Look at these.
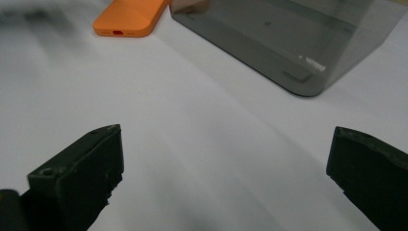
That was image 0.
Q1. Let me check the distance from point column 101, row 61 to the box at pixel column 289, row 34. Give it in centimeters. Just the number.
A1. 21.9

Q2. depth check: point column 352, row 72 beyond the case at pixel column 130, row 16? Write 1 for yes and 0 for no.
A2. 0

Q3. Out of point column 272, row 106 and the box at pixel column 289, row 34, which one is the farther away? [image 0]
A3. box at pixel column 289, row 34

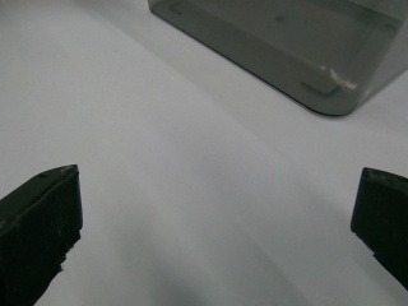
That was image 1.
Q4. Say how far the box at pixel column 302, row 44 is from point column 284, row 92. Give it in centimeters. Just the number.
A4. 6.8

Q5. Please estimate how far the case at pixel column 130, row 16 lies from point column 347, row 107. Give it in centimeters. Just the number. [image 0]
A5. 26.6

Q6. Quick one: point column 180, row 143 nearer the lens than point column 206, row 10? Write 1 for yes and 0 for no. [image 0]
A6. 1

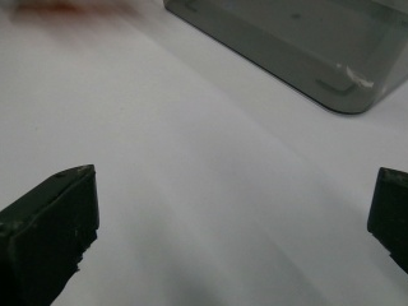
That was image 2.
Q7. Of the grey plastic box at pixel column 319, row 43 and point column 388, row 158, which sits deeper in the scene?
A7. grey plastic box at pixel column 319, row 43

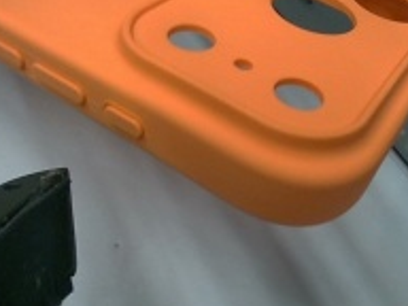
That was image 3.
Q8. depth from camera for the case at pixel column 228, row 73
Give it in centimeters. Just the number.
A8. 7.4

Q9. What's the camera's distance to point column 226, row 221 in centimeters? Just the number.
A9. 14.3

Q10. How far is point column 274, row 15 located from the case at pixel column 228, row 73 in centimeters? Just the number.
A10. 2.0

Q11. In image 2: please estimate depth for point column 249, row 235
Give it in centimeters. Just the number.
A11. 13.3

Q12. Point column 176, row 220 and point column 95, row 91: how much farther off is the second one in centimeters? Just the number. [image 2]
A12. 6.6

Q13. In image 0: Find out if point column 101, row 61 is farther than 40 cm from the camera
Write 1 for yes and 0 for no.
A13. 0

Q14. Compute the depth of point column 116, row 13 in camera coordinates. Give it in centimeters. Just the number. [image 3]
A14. 8.5

